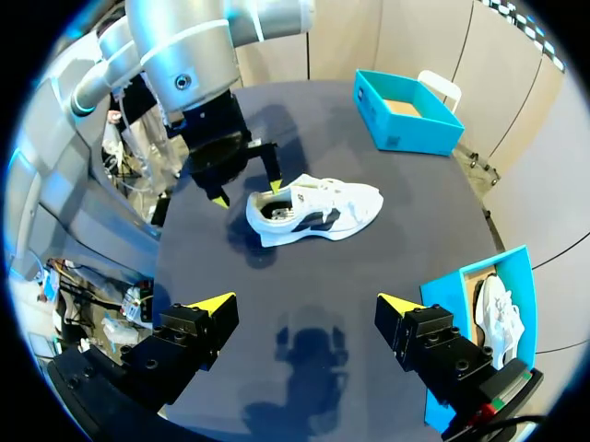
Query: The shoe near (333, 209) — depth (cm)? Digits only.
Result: 36.8
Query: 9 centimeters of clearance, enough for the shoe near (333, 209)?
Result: no
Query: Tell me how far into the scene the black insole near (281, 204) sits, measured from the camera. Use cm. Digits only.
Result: 40.1
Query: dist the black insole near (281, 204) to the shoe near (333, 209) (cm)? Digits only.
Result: 10.9
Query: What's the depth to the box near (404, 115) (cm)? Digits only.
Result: 41.2
